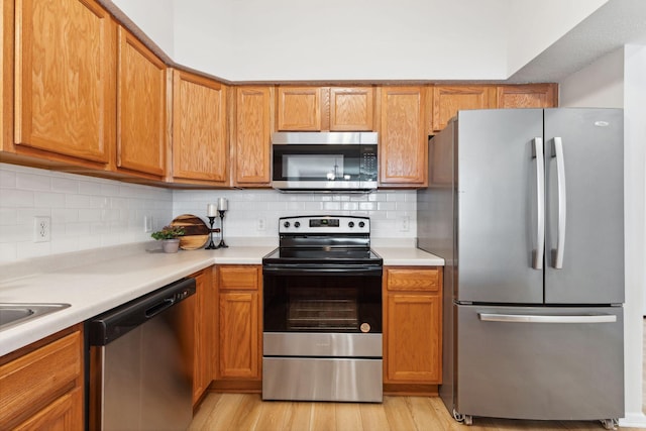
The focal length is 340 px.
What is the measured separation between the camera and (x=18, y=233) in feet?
4.85

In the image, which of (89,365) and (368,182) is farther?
(368,182)

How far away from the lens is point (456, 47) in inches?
93.9

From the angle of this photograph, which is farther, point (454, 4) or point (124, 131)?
point (454, 4)

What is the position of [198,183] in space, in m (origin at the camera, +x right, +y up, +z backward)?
(-0.85, 0.22, -2.35)

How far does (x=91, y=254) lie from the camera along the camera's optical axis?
73.9 inches

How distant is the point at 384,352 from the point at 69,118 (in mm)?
2047

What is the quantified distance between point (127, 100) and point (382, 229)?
196 centimetres

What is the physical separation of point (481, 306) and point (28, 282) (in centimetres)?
215

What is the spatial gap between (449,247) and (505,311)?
0.44 metres

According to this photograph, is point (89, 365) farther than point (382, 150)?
No

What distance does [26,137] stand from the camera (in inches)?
45.1

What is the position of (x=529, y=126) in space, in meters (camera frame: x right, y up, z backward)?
(1.12, 0.48, -1.86)

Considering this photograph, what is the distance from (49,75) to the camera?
1250 mm

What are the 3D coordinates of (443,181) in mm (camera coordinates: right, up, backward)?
(758, 216, -2154)

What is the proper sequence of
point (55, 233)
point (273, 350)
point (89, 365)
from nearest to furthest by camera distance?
point (89, 365), point (55, 233), point (273, 350)

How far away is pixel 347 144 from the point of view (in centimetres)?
243

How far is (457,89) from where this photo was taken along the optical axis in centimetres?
247

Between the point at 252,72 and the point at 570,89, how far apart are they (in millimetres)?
2195

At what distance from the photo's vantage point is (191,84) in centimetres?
229

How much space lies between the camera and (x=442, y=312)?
2.15 metres

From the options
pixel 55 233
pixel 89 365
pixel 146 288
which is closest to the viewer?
pixel 89 365

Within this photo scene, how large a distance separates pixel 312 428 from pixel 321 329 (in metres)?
0.53
